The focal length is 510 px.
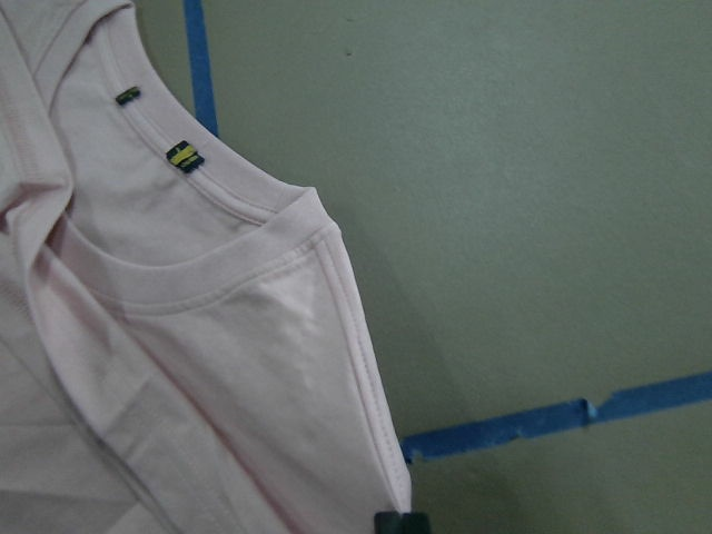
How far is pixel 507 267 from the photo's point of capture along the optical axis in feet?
0.764

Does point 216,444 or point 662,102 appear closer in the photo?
point 216,444

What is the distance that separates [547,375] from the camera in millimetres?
215

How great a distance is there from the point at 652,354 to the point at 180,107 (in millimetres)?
259

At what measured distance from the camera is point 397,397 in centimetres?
22.0

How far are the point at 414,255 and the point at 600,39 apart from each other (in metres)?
0.154

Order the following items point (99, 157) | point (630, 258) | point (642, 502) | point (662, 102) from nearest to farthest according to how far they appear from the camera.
point (642, 502)
point (630, 258)
point (662, 102)
point (99, 157)

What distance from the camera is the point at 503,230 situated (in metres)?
0.239

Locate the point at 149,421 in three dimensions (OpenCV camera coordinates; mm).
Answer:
(-88, 66, 217)

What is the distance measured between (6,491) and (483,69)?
0.990 ft

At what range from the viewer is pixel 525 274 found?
0.231m

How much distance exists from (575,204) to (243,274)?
15.6cm

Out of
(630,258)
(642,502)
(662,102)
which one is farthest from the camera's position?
(662,102)

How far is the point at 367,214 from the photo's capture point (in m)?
0.251

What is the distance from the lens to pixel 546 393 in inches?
8.38

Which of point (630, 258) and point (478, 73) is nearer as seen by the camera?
point (630, 258)

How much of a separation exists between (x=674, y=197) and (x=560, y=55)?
0.309 feet

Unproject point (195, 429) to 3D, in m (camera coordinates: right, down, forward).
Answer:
(-0.068, 0.069, 0.214)

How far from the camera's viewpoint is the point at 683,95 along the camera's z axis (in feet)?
0.827

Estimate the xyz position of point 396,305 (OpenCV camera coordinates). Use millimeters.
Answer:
(18, 18, 234)

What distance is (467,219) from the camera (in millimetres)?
243

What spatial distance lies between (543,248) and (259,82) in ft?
0.573

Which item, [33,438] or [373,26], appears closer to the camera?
[33,438]
